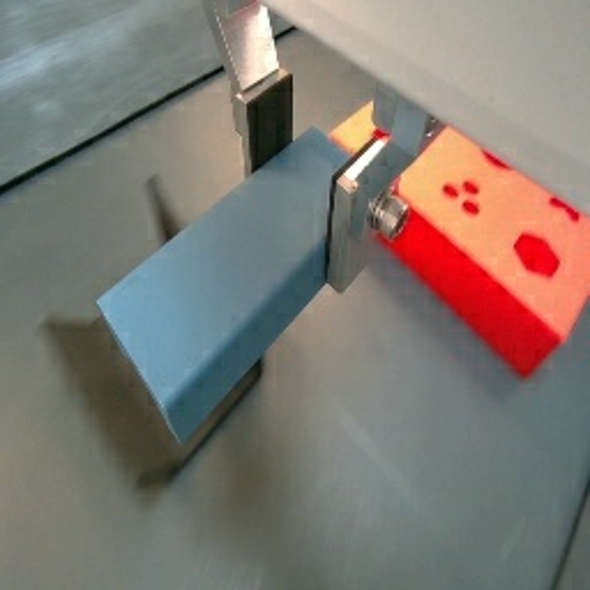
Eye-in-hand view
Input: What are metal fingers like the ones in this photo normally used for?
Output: Gripping and moving objects.
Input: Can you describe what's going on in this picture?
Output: Two metal gripper fingers are holding a smooth blue block above a grey surface, where it casts a shadow. Beside it is a bright red block with holes in its top, partly hidden by the gripper.
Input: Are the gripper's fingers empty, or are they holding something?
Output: They are holding a blue block.
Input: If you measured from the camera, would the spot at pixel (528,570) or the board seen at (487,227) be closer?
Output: spot at pixel (528,570)
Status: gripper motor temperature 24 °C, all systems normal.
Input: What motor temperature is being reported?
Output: 24 °C
